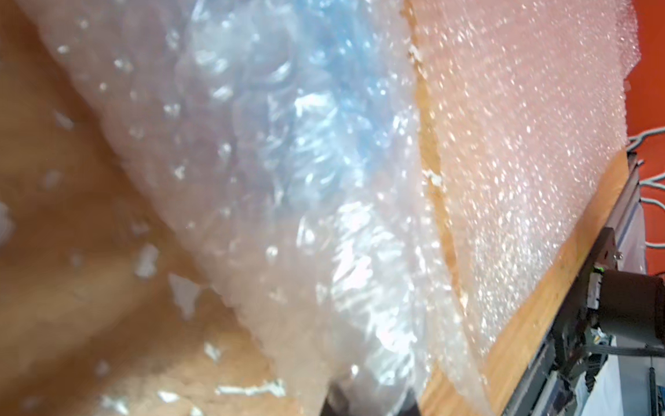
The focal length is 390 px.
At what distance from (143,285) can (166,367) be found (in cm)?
2.4

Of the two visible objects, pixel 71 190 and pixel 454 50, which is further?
pixel 454 50

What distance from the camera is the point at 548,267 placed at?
0.31 metres

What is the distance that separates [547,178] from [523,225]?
5.4cm

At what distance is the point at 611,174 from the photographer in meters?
0.43

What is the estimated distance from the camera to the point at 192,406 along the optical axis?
129 mm

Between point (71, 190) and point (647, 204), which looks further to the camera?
point (647, 204)

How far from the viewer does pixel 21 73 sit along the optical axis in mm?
97

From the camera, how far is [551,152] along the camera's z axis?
30.1cm

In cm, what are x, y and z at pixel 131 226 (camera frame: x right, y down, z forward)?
(-5.4, 0.4, 11.5)

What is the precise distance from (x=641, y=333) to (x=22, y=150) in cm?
45.8

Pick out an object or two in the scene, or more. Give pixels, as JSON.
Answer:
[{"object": "bubble wrap", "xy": [357, 261]}, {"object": "bluish vase", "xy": [307, 2]}]

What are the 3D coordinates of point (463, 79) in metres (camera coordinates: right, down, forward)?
(0.074, -0.068, 0.208)

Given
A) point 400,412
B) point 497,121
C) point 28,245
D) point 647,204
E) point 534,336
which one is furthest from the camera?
point 647,204

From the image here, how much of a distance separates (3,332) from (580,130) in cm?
40.4

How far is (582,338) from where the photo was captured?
0.36 m

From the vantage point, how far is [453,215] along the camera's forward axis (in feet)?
0.69

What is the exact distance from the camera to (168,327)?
0.12 meters
